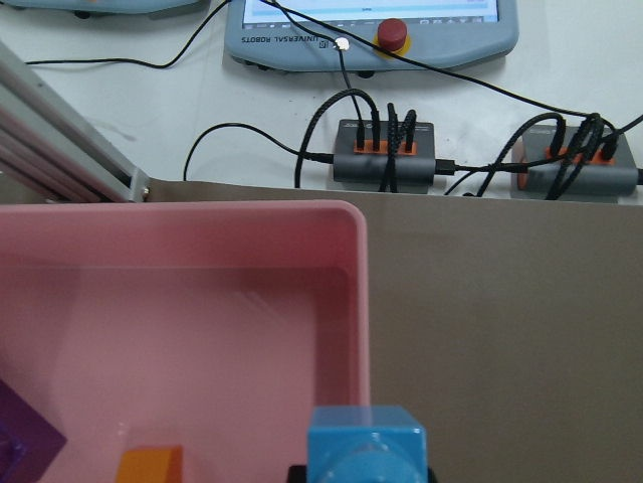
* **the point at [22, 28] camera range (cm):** 55.9
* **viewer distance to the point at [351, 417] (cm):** 14.9
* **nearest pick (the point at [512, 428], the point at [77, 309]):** point at [512, 428]
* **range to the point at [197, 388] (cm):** 31.1
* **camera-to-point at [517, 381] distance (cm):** 29.7
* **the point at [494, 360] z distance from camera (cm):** 30.2
